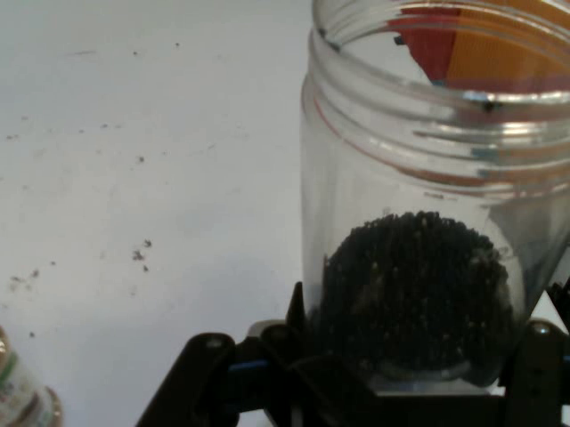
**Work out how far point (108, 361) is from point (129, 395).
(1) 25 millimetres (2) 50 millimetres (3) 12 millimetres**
1

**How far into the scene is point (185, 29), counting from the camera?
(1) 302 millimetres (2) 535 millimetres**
2

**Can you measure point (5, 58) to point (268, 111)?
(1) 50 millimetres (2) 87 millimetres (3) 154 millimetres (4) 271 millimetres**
4

